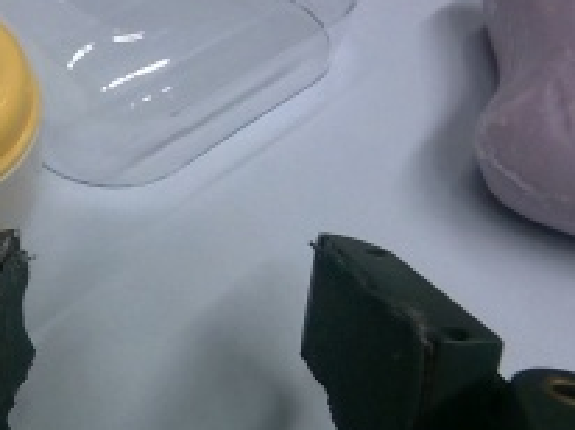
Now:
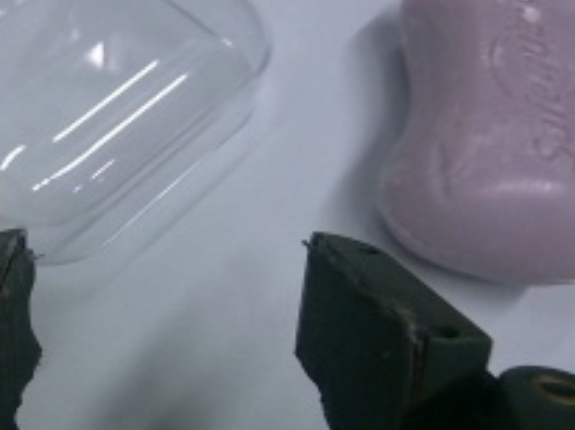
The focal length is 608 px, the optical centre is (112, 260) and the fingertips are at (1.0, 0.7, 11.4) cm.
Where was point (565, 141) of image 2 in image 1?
out of view
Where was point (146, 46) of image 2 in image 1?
out of view
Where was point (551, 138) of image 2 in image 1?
out of view
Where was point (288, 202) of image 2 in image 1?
[368, 155]
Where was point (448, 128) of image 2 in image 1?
[563, 68]
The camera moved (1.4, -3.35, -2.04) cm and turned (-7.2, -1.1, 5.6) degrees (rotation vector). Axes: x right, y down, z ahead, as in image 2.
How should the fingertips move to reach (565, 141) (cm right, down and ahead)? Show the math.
In image 1: out of view, so can't triangulate
Depth: about 13.0 cm
Right of the camera = (x - centre x) * depth / focal length = (565 - 112) * 13.0 / 608 = 9.7 cm
Down from the camera = (y - centre y) * depth / focal length = (141 - 260) * 13.0 / 608 = -2.5 cm
From the fingertips = (right, down, depth) - fingertips = (9.7, -2.5, 13.0) - (1.0, 0.7, 11.4) = (8.7, -3.2, 1.6) cm
If I closed now, would that point be between the fingertips? no
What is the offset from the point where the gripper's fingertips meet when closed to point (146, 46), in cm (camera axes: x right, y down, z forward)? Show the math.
In image 1: out of view, so can't triangulate
Depth: about 18.2 cm
Right of the camera = (x - centre x) * depth / focal length = (146 - 112) * 18.2 / 608 = 1.0 cm
Down from the camera = (y - centre y) * depth / focal length = (46 - 260) * 18.2 / 608 = -6.4 cm
From the fingertips = (right, down, depth) - fingertips = (1.0, -6.4, 18.2) - (1.0, 0.7, 11.4) = (0.0, -7.1, 6.8) cm
If I closed now, would that point be between the fingertips? no
